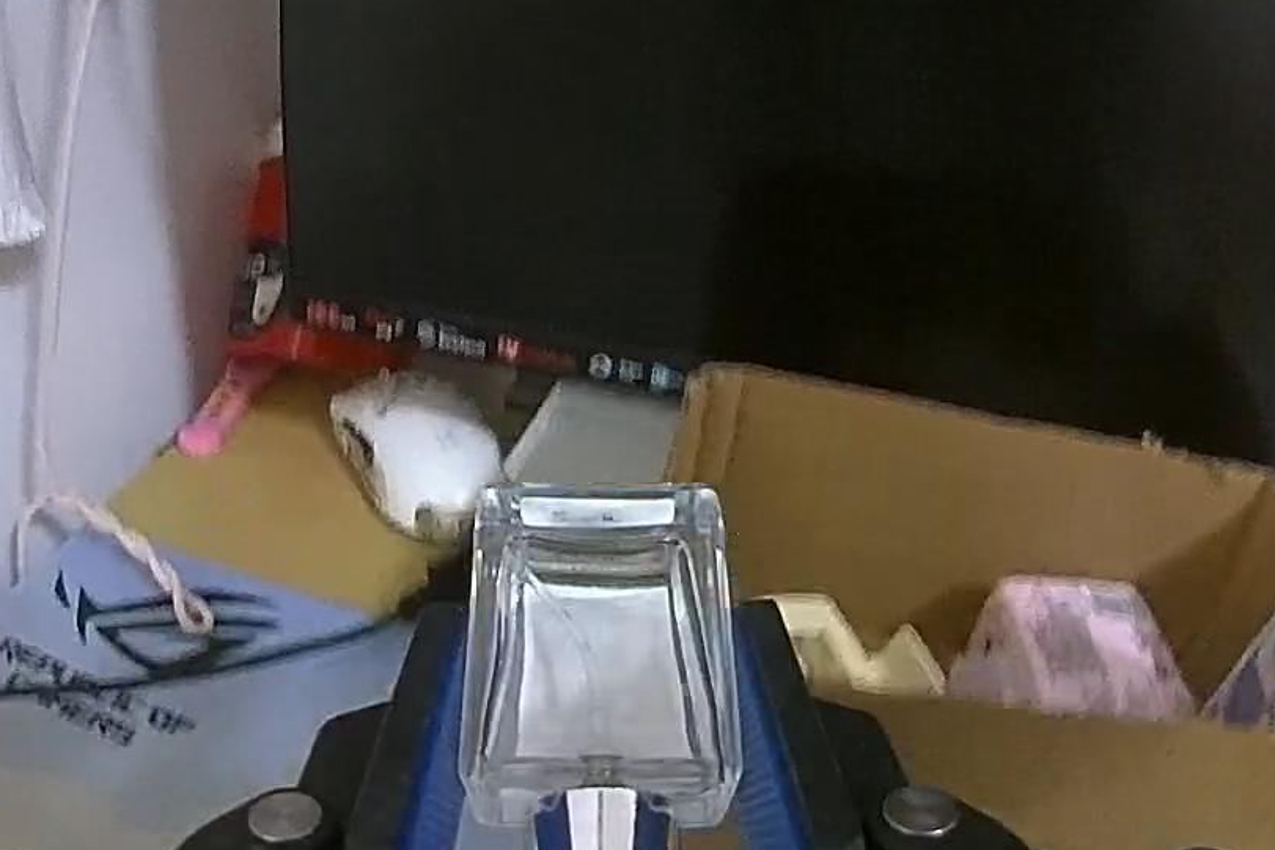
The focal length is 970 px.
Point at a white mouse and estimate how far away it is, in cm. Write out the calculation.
Position in the image: (425, 453)
Opposite edges: (365, 486), (481, 416)
Apparent size = sqrt((481 - 365)**2 + (486 - 416)**2) = 135 px
Actual size ~ 6.0 cm
Depth = focal length * actual size / apparent size = 970 * 6.0 / 135 = 43.1 cm
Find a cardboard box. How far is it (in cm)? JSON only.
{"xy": [879, 503], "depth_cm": 34.4}
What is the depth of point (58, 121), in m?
0.359
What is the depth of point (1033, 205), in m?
0.287
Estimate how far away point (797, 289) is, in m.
0.321
